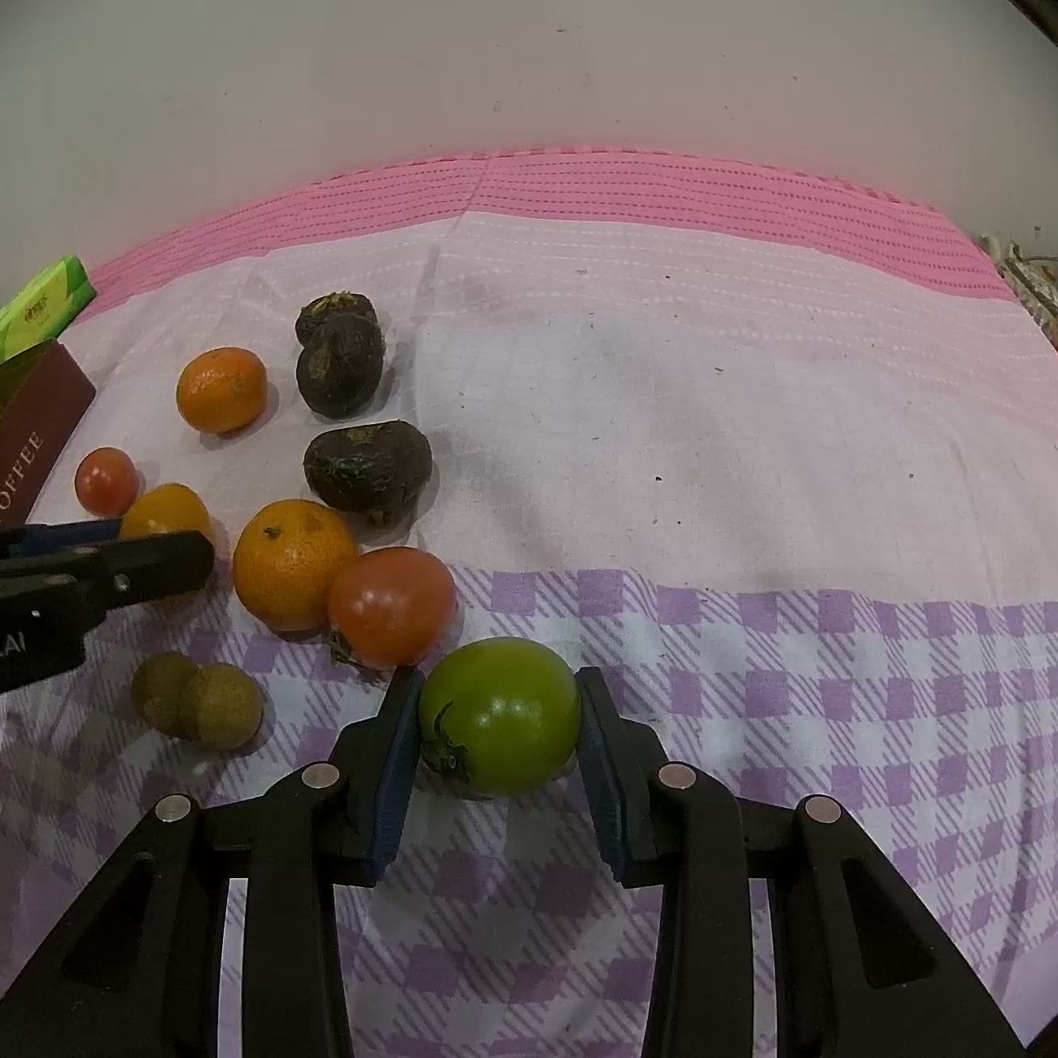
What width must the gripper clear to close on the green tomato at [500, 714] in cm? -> 3.4
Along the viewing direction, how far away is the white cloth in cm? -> 17.6
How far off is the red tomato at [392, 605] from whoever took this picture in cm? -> 11.8
